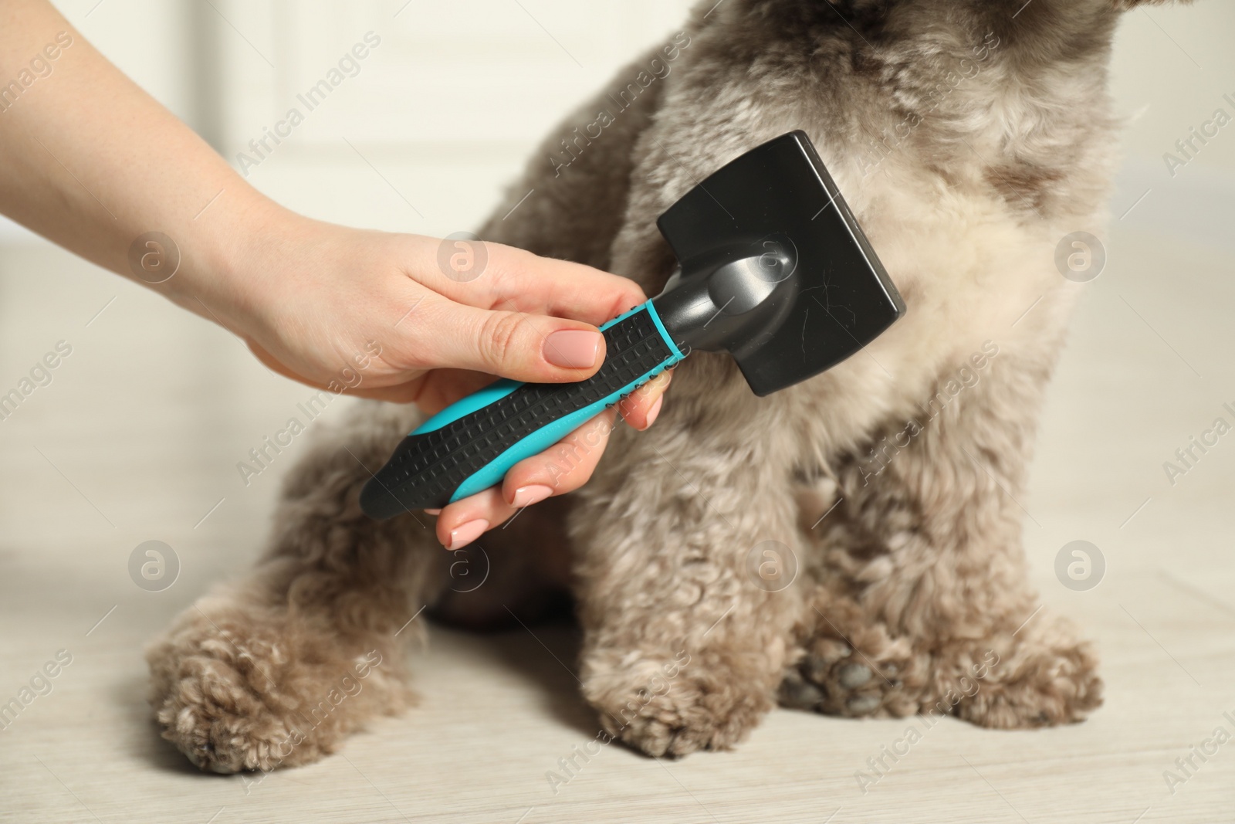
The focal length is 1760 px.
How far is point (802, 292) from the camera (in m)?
0.58
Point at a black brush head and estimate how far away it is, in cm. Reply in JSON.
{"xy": [787, 259], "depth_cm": 58.2}
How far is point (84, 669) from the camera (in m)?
0.68
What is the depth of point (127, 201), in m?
0.62
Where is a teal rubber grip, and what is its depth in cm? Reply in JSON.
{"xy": [514, 422], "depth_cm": 58.0}
